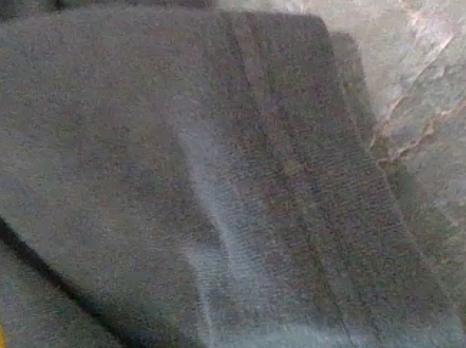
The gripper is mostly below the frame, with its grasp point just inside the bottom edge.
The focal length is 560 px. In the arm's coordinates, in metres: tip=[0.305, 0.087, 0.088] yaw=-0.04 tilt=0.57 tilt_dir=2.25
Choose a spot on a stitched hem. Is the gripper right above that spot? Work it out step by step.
Stitched hem: pixel (261, 221)
Spot straight below the gripper: (297, 284)
Offset right in the picture: about -0.009 m
Offset up in the picture: about 0.014 m
Picture right, in the arm's axes = (cos(yaw), sin(yaw)) = (cos(-0.04), sin(-0.04)) = (0.999, -0.040)
Picture up, in the arm's axes = (-sin(yaw), cos(yaw)) = (0.040, 0.999)
Move = offset right * picture right + offset up * picture up = -0.009 * (0.999, -0.040) + 0.014 * (0.040, 0.999) = (-0.008, 0.014) m
Goal = tip + move = (0.305, 0.087) + (-0.008, 0.014) = (0.297, 0.101) m
Distance to move = sqrt((-0.008)^2 + 0.014^2) = 0.016 m
Lined up (within 0.02 m)? 0.016 < 0.02, so yes
